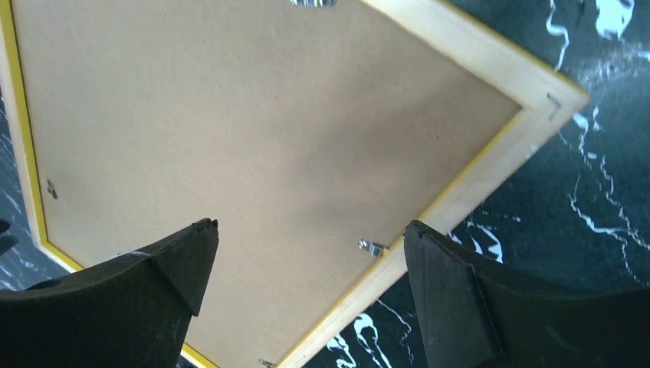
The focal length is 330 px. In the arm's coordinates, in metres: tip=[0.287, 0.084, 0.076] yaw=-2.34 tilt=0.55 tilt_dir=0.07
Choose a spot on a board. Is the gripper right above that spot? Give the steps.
Board: at (283, 119)
Where the gripper would land: (354, 169)
Offset right in the picture ≈ -0.046 m
Offset up in the picture ≈ 0.025 m
Picture right, in the arm's axes = (cos(yaw), sin(yaw)) = (cos(-2.34), sin(-2.34)) = (-0.696, -0.718)
Picture up, in the arm's axes = (-sin(yaw), cos(yaw)) = (0.718, -0.696)
Move = offset right * picture right + offset up * picture up = -0.046 * (-0.696, -0.718) + 0.025 * (0.718, -0.696) = (0.050, 0.016) m
Goal = tip + move = (0.287, 0.084) + (0.050, 0.016) = (0.337, 0.100) m
Distance to move = sqrt(0.050^2 + 0.016^2) = 0.052 m
Lined up (within 0.02 m)? 0.052 >= 0.02, so no
